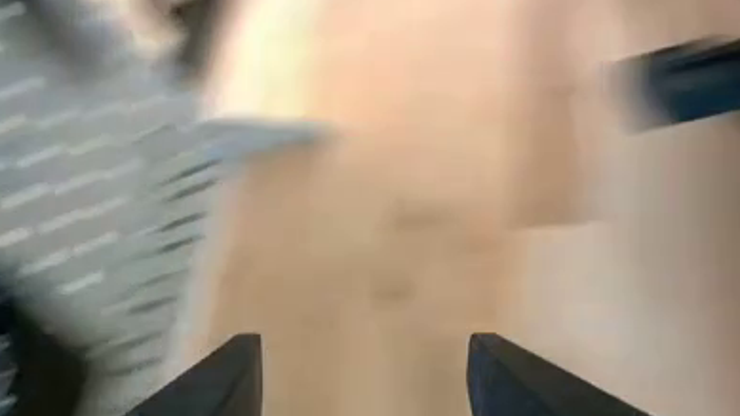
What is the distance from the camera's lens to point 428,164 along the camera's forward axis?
417 millimetres

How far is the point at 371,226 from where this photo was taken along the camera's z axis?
0.405 meters

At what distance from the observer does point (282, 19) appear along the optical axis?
1.817 ft

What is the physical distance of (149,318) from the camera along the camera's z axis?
359 mm

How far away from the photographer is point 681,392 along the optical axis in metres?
0.297

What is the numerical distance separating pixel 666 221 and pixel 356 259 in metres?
0.177

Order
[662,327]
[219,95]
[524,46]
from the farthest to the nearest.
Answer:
[219,95], [524,46], [662,327]

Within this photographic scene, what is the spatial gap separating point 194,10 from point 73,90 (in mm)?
284

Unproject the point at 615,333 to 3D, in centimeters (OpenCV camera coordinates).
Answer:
(12.5, 6.5, 32.1)

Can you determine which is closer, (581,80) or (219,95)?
(581,80)

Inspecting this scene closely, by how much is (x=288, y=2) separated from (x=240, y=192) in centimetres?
20.2

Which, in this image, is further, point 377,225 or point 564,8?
point 564,8

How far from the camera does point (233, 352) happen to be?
0.093 meters

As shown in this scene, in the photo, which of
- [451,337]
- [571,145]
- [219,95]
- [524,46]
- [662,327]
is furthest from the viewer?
[219,95]

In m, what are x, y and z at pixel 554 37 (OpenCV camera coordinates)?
(0.124, -0.115, 0.439)

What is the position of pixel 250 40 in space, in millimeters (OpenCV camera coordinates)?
(-108, -148, 553)

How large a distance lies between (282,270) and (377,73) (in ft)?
0.562

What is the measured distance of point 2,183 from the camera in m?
0.280

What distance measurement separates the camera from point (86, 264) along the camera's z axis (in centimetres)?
32.0

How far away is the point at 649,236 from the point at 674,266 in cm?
2.1

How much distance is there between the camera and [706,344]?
0.305m

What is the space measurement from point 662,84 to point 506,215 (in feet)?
0.438

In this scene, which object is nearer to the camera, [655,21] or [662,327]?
[662,327]
